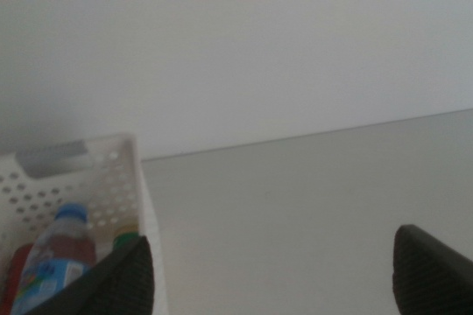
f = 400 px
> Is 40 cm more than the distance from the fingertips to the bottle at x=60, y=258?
Yes.
